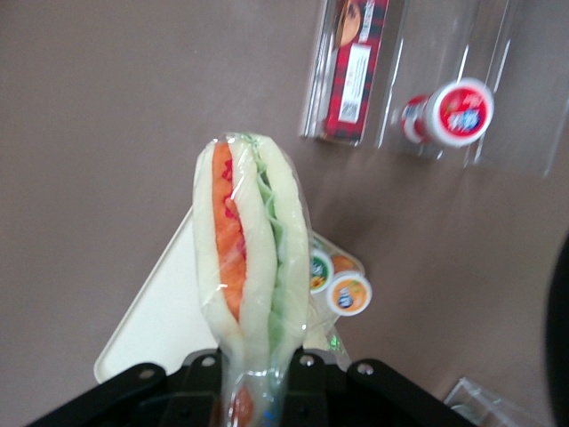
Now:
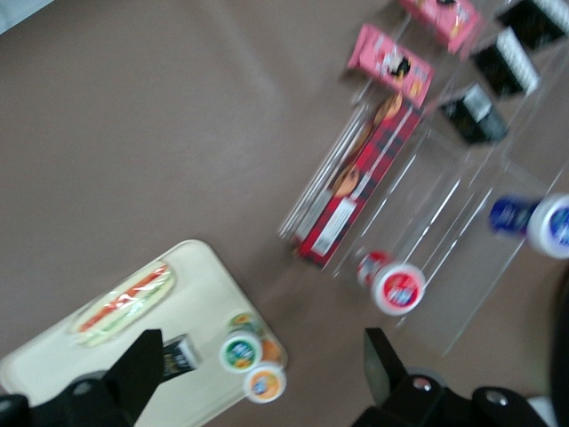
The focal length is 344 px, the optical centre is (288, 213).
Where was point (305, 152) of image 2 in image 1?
[292, 33]
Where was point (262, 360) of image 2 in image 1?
[336, 272]
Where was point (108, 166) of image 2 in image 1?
[99, 141]
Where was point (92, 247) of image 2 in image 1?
[122, 230]
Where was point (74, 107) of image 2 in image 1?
[38, 93]
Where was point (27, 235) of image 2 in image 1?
[59, 242]
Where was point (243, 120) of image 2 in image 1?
[211, 28]
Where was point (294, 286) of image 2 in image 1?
[342, 188]
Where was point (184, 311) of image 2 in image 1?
hidden
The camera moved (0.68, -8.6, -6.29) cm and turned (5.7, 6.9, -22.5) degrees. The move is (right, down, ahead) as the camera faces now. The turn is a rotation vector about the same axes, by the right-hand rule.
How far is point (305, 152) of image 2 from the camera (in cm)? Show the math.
Match in image 1: (292, 33)
Lens distortion: small
Corrected for the turn = (292, 33) rotated by (-5.7, -6.9, 22.5) degrees = (311, 81)
Parallax in y = 81 - 152 = -71 px
Pixels from centre = 81 - 213 = -132 px
Depth = (focal length * move down - pixels from centre * move ahead) / parallax = (344 * (-8.6) - (-132) * (-6.29)) / (-71) = (-2958.4 - 830.28) / (-71) = -3788.68 / (-71) = 53.4 cm
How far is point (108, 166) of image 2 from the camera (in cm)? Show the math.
Match in image 1: (99, 141)
Lens distortion: small
Corrected for the turn = (99, 141) rotated by (-5.7, -6.9, 22.5) degrees = (87, 94)
Parallax in y = 94 - 166 = -72 px
Pixels from centre = 94 - 213 = -119 px
Depth = (focal length * move down - pixels from centre * move ahead) / parallax = (344 * (-8.6) - (-119) * (-6.29)) / (-72) = (-2958.4 - 748.51) / (-72) = -3706.91 / (-72) = 51.5 cm
